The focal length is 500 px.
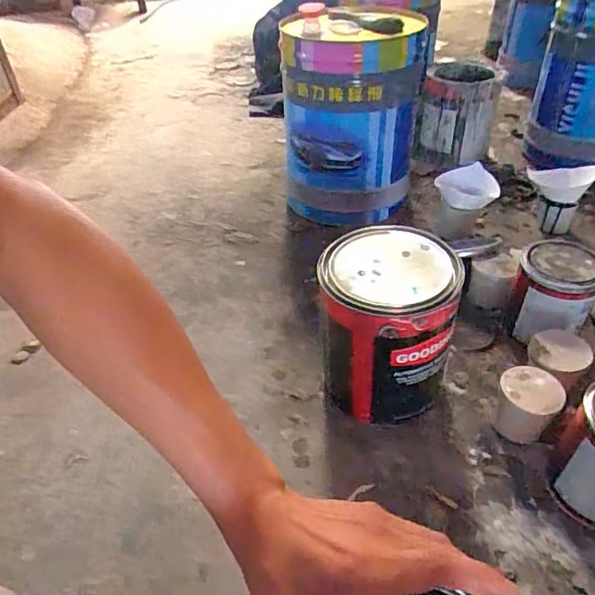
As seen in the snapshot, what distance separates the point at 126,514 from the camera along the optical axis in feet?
1.872

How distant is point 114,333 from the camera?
0.307 m

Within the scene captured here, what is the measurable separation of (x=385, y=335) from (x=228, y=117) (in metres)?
1.168

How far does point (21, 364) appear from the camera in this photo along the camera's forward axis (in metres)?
0.763

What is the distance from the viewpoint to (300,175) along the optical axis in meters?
1.001

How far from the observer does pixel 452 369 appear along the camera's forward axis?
2.314ft

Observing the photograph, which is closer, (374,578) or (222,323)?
(374,578)

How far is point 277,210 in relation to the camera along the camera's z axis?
106.9 cm

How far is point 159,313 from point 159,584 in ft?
1.144

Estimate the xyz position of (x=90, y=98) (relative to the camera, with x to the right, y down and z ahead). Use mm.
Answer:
(-655, -630, 1582)

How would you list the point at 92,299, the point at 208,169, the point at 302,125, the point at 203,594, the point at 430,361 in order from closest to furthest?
the point at 92,299 → the point at 203,594 → the point at 430,361 → the point at 302,125 → the point at 208,169

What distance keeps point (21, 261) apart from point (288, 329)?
0.525 metres

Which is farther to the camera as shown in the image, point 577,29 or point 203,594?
point 577,29

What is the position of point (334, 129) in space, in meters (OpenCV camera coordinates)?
(0.065, -0.295, 0.879)

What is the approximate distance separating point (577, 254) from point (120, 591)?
27.13 inches

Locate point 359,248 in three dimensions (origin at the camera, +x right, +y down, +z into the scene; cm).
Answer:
(7.5, -5.9, 60.5)

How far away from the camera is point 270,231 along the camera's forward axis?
1018 mm

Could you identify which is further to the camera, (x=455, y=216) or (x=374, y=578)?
(x=455, y=216)

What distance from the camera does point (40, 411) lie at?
0.697m

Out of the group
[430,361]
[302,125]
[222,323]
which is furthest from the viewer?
[302,125]

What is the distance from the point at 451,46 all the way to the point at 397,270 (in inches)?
66.05

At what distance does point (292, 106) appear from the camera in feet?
2.966

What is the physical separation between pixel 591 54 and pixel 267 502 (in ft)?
3.478
